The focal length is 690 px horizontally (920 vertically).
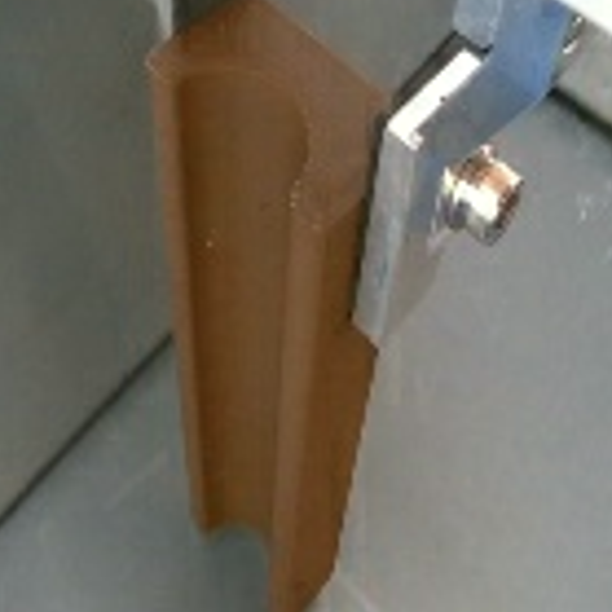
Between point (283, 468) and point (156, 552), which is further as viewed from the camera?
point (156, 552)

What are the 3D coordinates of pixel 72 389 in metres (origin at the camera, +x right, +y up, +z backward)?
(-0.093, -0.025, -0.268)

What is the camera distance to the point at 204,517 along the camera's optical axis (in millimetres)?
246

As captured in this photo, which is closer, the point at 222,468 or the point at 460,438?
the point at 222,468

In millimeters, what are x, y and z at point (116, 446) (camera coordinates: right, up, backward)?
(-78, -44, -278)

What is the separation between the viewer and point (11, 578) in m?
0.247

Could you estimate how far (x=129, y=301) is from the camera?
284 millimetres

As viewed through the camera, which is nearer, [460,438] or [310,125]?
[310,125]

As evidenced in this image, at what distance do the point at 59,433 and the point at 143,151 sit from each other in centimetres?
9.4

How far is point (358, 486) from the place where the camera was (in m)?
0.282

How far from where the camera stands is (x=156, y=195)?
292mm

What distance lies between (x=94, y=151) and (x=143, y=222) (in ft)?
0.098

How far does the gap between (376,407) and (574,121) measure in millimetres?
193

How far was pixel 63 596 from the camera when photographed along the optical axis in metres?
0.247

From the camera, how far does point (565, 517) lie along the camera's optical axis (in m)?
0.286

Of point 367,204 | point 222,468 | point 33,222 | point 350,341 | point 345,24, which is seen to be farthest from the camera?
point 345,24

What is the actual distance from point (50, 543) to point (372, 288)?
18.5cm

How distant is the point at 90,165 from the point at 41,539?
0.368 feet

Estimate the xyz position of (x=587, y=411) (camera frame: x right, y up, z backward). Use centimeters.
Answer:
(12.3, -3.5, -31.2)

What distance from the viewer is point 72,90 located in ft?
0.876

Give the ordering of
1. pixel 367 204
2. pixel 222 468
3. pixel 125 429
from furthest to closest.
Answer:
pixel 125 429 → pixel 222 468 → pixel 367 204

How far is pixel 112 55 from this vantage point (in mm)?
278

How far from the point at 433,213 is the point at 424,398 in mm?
197
